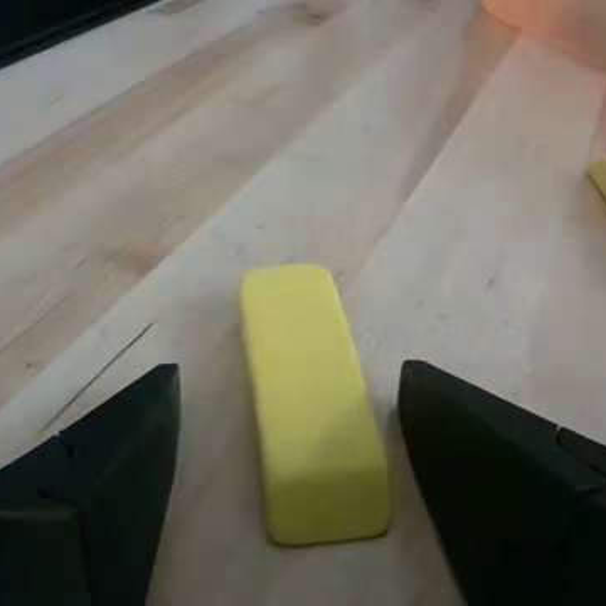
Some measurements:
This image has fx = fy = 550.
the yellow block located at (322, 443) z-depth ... 9 cm
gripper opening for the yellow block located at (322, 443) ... 2 cm
